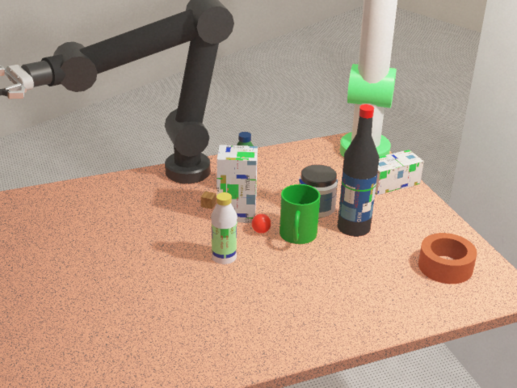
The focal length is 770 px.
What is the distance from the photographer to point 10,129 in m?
3.818

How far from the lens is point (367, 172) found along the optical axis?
1631 mm

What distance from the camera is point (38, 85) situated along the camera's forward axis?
1707 mm

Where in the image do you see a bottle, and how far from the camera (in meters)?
(359,179), 1.639 meters

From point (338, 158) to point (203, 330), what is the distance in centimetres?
73.0

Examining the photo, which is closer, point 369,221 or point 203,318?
point 203,318

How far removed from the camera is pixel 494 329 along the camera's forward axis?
233.8 cm

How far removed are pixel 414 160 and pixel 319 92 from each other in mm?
2489

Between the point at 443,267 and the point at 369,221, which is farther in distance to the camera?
the point at 369,221

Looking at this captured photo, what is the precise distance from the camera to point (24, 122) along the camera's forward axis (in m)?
3.860

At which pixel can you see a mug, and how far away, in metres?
(299, 217), 1.630 metres

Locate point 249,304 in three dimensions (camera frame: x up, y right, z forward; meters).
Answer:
(-0.218, -0.018, 1.518)

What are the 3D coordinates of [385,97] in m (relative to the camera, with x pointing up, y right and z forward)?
(0.237, 0.313, 1.891)

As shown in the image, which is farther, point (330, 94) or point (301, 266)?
point (330, 94)

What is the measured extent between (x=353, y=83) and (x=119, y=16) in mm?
2431

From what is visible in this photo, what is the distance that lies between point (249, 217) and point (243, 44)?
126.96 inches

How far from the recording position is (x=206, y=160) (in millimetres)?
1920

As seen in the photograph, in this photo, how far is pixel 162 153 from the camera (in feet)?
12.139

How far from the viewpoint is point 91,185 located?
1.875 metres
